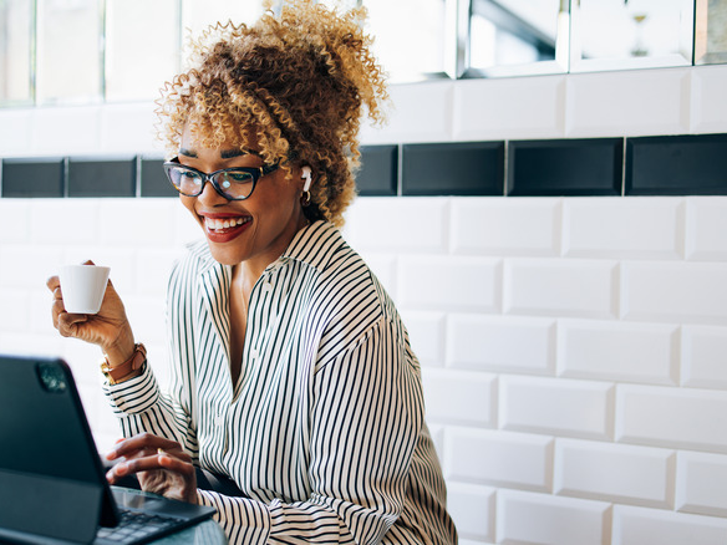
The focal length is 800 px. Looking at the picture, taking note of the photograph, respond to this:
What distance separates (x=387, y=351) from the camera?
4.44 ft

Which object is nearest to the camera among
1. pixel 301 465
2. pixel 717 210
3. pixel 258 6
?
pixel 301 465

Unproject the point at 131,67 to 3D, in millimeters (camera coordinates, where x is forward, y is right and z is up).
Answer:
(2535, -735, 648)

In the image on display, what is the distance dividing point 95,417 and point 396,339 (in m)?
1.50

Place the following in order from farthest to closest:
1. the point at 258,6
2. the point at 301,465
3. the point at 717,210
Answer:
the point at 258,6 > the point at 717,210 > the point at 301,465

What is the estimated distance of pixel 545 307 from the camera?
1936 mm

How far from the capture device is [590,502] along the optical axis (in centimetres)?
192

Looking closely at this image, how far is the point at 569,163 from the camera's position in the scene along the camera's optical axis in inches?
75.0

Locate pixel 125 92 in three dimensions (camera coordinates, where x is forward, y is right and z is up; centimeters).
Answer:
(254, -76, 57)

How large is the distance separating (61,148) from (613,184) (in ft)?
5.64

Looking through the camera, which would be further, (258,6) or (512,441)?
(258,6)

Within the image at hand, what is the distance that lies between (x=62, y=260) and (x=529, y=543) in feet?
5.49

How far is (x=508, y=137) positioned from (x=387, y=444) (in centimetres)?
96

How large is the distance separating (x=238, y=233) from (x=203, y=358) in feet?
0.94

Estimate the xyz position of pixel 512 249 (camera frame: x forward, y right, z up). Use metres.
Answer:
(1.97, 0.37, 0.06)

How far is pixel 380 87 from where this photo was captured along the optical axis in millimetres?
1670

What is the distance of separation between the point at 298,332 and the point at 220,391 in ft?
0.75

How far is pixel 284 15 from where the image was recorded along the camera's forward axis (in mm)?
1600

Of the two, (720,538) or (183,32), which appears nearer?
(720,538)

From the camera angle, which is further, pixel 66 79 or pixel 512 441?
pixel 66 79

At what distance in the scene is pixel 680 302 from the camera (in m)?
1.82

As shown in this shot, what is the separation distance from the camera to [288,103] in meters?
1.48

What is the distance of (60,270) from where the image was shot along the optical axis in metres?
1.27
